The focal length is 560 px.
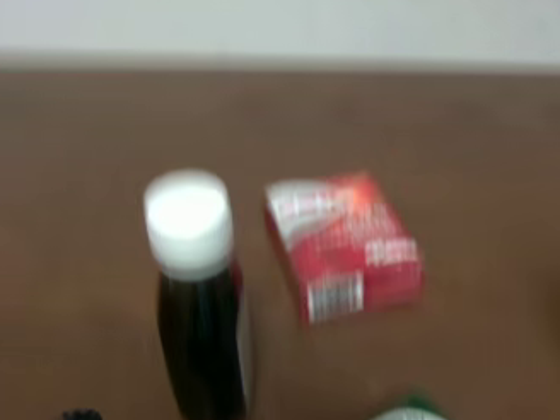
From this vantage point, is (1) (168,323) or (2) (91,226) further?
(2) (91,226)

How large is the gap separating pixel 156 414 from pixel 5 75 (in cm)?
43.0

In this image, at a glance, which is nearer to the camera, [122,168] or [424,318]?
[424,318]

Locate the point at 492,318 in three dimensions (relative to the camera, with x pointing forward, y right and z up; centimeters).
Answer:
(30.1, 12.1, -6.2)

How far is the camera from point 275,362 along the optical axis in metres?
0.28

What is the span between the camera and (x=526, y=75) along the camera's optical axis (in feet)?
1.89

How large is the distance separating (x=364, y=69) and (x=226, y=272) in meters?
0.42

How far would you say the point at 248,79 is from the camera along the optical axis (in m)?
0.57

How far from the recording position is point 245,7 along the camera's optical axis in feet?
1.83

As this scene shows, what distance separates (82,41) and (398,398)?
0.48m

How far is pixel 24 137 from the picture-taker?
0.48 meters

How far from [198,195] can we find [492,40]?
0.46 metres

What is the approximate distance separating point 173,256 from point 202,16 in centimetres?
41.5

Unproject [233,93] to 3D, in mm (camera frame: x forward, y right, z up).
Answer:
(541, -42, 110)

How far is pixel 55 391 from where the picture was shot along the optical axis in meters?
0.28

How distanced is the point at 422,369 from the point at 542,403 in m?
0.06

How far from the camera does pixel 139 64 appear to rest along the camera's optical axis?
59.5cm

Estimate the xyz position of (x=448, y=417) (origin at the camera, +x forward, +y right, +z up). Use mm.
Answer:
(252, 80, -99)

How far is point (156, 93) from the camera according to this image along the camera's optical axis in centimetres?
54.1

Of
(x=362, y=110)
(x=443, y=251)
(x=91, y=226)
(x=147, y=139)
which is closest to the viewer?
(x=443, y=251)

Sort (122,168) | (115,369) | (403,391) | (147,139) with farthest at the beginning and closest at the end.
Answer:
(147,139)
(122,168)
(115,369)
(403,391)

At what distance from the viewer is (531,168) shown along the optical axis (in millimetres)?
427
